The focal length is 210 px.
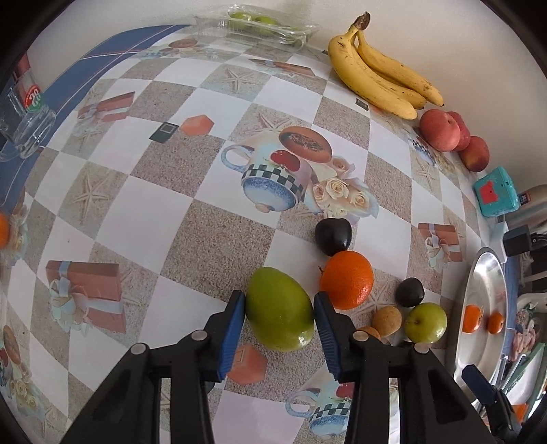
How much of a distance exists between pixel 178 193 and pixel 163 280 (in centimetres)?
6.6

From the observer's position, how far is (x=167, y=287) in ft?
0.415

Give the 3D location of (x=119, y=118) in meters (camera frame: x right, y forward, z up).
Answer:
(-0.168, 0.147, 0.131)

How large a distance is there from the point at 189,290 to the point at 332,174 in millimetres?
152

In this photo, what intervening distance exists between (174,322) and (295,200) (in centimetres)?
12.8

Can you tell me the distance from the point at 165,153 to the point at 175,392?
17.2cm

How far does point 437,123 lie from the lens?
8.32 inches

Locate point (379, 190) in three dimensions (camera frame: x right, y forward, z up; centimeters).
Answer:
(10.4, 19.0, 5.1)

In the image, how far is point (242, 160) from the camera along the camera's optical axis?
163 millimetres

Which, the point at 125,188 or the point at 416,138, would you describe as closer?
the point at 125,188

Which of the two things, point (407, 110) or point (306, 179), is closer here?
point (306, 179)

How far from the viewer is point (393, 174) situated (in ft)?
0.654

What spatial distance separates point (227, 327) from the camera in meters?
0.082

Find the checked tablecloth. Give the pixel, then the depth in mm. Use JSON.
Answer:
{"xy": [191, 219], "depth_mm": 142}

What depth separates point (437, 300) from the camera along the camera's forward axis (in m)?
0.175

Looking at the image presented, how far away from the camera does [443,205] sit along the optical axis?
0.703ft

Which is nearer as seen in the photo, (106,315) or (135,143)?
(106,315)

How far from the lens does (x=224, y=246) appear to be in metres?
0.143
